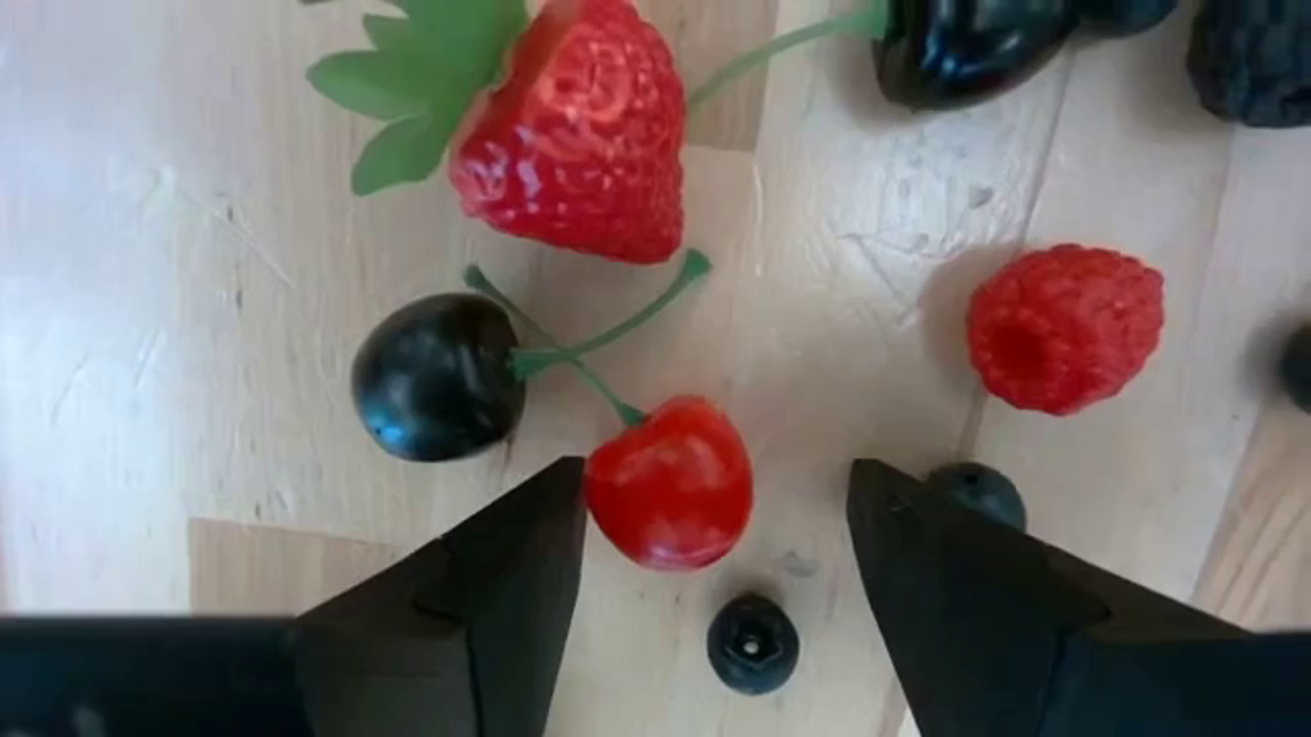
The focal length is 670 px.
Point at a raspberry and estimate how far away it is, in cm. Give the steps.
Location: (1068, 310)
Endpoints: (1065, 244), (1065, 414)
Size in pixels = 414 - 244 = 170 px
Actual size ≈ 2.3 cm
Depth = focal length · actual size / size in pixels = 670 · 2.3 / 170 = 9.1 cm
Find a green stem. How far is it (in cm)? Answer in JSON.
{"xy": [476, 277], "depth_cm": 10.5}
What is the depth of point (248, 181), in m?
0.103
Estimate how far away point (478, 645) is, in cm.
6.1
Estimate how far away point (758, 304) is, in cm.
10.4
